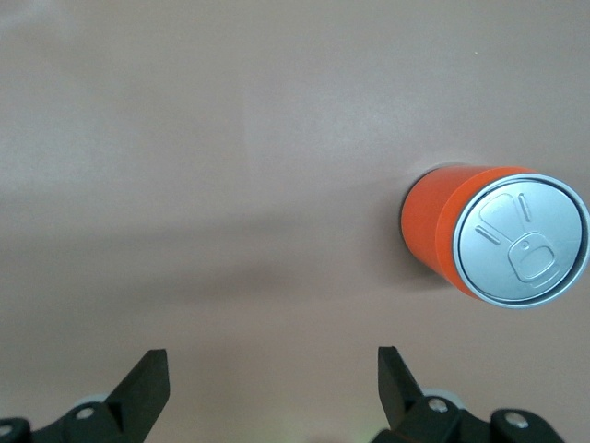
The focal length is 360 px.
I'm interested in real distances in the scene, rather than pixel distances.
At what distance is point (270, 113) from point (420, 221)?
301 millimetres

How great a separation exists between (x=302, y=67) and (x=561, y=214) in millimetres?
427

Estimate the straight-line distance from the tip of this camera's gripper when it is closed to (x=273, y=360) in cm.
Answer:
55.0

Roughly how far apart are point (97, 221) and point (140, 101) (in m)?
0.227

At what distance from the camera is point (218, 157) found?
2.012 ft

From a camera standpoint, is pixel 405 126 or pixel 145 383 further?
pixel 405 126

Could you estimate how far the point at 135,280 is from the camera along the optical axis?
0.652m

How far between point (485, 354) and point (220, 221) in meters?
0.550

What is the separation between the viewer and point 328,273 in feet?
2.116

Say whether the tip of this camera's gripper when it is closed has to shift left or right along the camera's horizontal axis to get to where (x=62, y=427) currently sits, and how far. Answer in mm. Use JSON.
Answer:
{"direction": "left", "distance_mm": 54}

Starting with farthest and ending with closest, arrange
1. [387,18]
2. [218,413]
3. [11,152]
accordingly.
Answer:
[218,413], [11,152], [387,18]

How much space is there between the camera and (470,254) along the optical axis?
42.9 centimetres

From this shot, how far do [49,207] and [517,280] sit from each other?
74.7 centimetres

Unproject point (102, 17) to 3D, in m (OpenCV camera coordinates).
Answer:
(-0.319, -0.337, 0.578)

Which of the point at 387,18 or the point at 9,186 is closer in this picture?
the point at 387,18

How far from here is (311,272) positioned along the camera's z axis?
645mm

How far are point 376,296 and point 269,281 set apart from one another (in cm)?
19.7

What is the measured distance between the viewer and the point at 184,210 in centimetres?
63.0

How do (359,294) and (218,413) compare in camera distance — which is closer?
(359,294)

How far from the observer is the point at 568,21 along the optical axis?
569 mm

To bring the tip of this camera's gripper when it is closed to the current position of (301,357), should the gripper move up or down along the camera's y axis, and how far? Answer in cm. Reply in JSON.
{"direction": "down", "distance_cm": 19.4}

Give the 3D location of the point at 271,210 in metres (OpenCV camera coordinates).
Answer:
(-0.045, -0.021, 0.627)

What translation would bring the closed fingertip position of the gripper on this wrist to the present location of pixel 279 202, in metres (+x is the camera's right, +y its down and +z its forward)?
(-0.020, -0.095, 0.461)

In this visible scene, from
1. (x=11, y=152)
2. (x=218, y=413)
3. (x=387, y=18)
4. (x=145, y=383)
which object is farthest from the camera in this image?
(x=218, y=413)

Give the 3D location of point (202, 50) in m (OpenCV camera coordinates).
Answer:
(-0.157, -0.285, 0.585)

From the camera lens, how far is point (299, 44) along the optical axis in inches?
22.88

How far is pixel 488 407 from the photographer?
2.238ft
